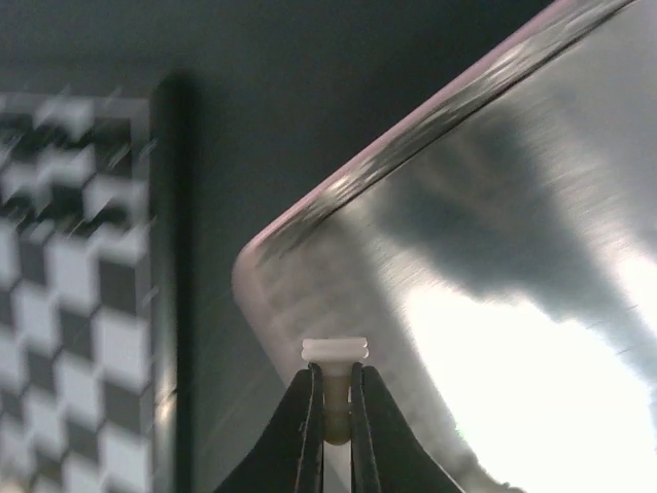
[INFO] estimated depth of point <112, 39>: 17.9 centimetres
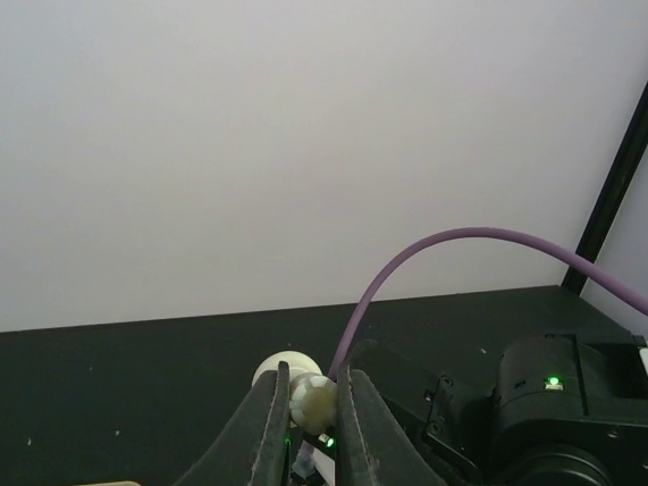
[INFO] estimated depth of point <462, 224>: 78.8 centimetres
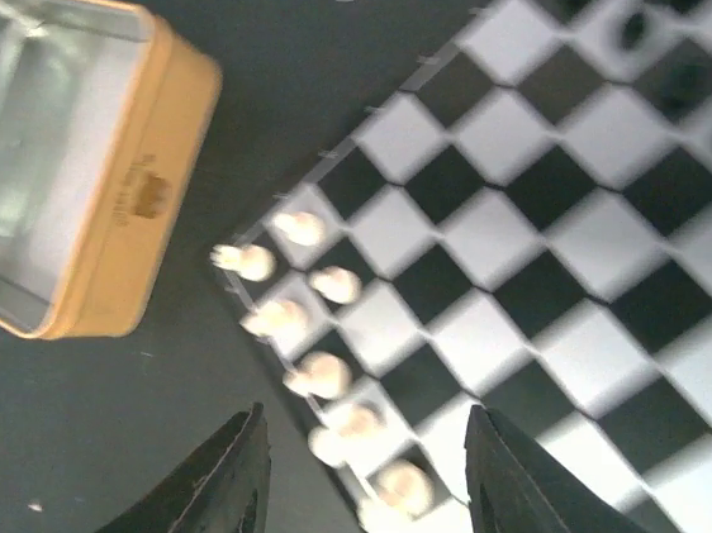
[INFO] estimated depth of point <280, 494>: 25.4 centimetres
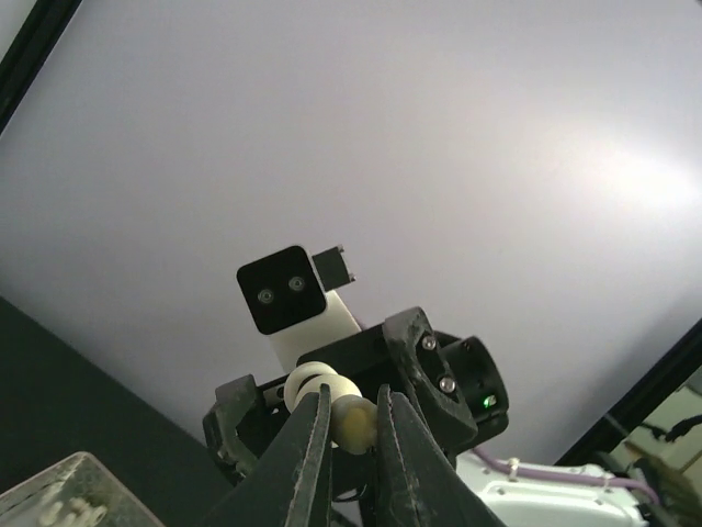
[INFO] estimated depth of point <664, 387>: 60.3 centimetres
